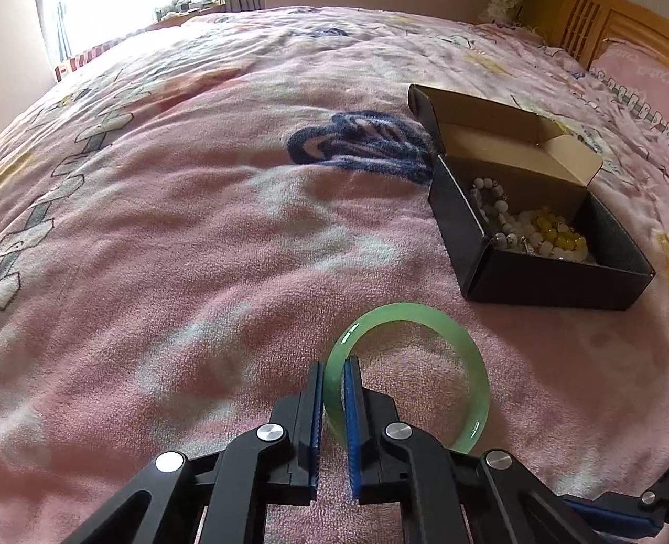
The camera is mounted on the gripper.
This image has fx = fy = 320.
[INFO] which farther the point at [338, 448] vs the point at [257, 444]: The point at [338, 448]
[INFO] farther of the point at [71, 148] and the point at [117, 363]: The point at [71, 148]
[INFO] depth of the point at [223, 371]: 13.4 centimetres
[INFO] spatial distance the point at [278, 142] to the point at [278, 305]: 15.6 centimetres
